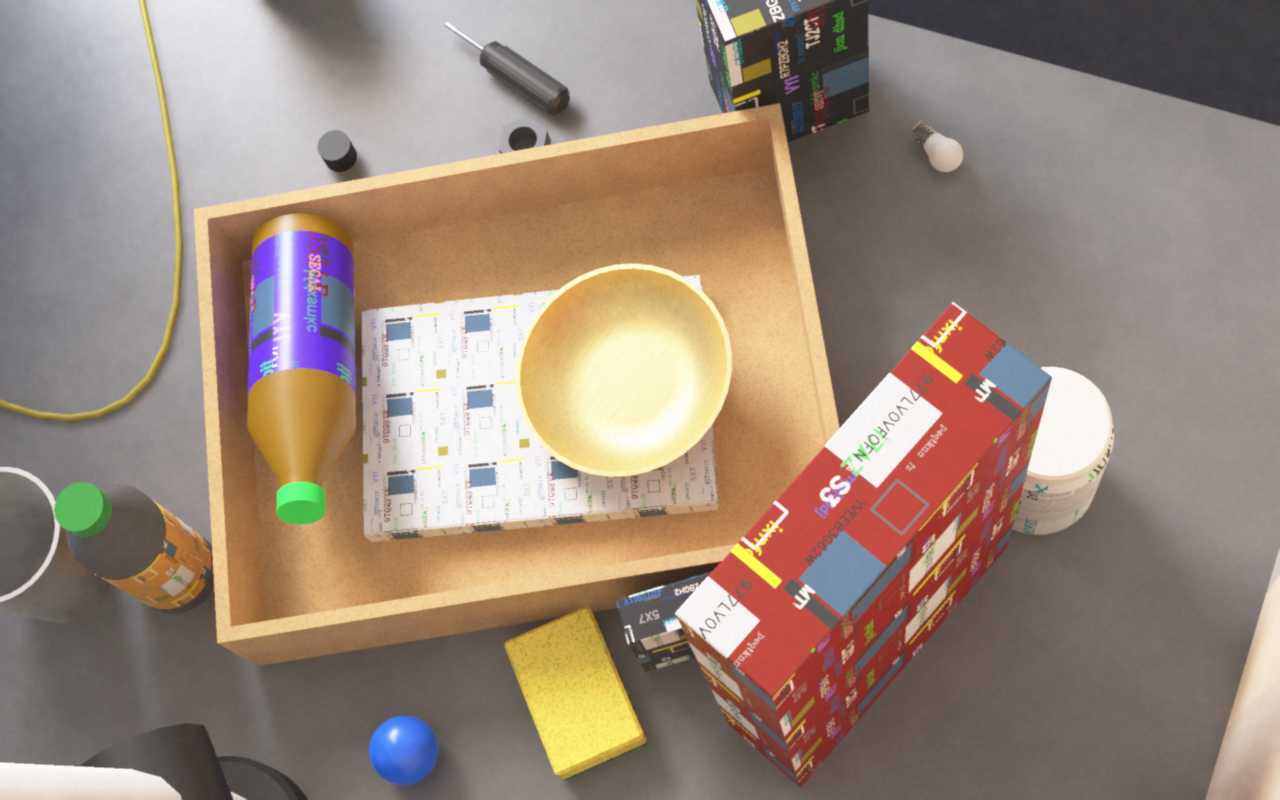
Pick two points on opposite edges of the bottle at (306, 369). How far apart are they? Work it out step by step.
True span ≈ 6.6 cm
Edges: (249, 369), (354, 369)
Apparent span = 354 - 249 = 105 px
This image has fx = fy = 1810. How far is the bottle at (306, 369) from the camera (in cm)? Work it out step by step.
Distance from the camera = focal length × true span / apparent span = 1810 × 6.6 / 105 = 113.8 cm
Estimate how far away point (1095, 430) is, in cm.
104.9
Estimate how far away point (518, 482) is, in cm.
118.5
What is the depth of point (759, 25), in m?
1.116
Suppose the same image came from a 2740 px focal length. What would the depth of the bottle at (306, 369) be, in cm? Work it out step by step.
Distance from the camera = focal length × true span / apparent span = 2740 × 6.6 / 105 = 172.2 cm
